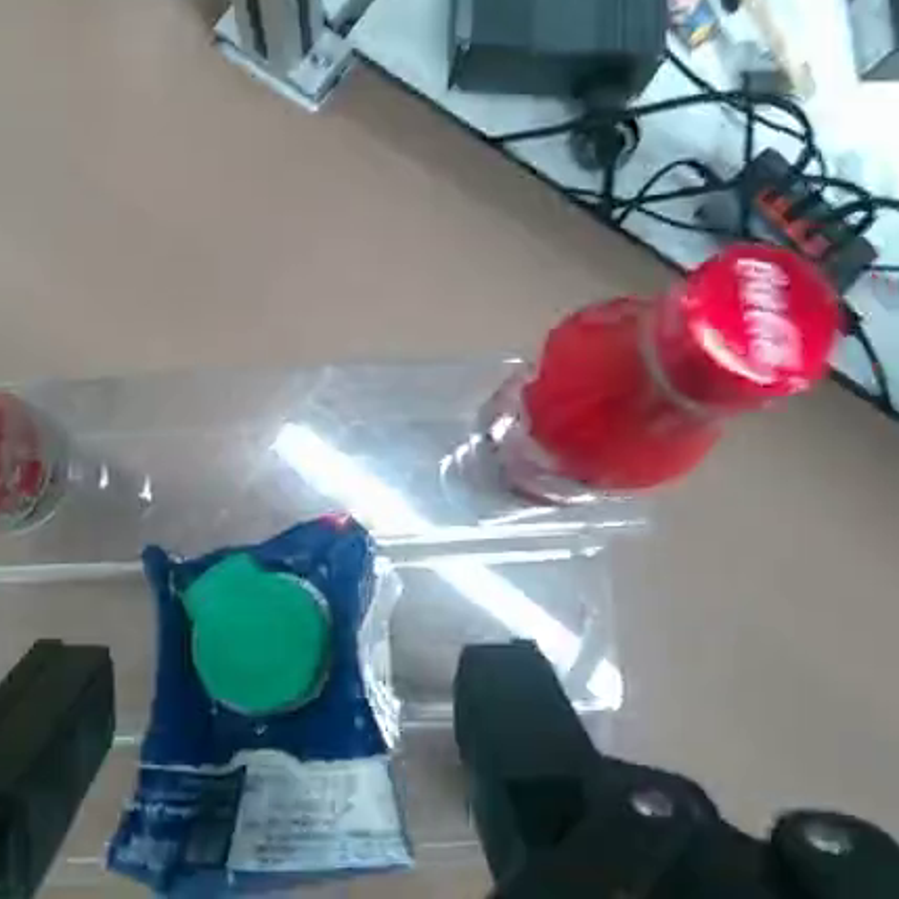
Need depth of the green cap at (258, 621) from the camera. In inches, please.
I'd estimate 7.3 inches.

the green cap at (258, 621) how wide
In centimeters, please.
Roughly 3.1 centimeters.

